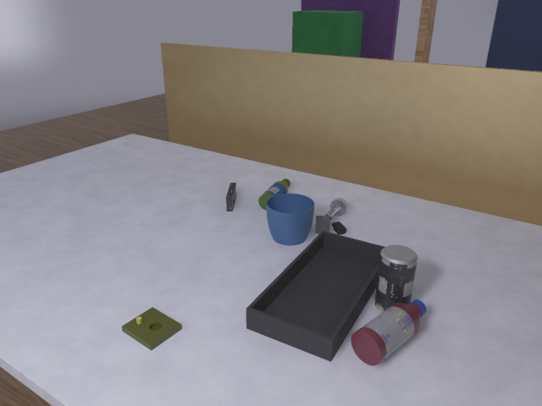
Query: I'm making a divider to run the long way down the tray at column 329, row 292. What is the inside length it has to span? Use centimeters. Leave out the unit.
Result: 32.2
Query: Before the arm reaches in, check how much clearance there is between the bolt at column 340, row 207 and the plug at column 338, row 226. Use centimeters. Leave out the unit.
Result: 1.0
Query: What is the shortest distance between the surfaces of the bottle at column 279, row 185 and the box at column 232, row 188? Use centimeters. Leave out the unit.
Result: 7.0
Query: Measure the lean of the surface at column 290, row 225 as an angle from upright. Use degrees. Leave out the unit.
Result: 5
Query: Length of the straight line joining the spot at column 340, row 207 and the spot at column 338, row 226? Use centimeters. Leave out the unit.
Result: 9.1
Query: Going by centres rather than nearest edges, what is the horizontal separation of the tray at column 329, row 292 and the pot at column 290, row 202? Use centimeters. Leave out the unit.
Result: 24.5
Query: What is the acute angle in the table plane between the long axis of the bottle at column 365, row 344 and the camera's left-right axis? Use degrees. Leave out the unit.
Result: 42
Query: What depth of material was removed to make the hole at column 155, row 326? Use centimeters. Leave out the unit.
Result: 0.8
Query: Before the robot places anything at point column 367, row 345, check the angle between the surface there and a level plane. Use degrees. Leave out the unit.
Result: 90
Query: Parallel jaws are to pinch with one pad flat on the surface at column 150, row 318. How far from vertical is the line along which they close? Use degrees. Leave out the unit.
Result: 1
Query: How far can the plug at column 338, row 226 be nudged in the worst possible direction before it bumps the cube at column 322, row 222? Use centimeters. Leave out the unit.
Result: 0.8
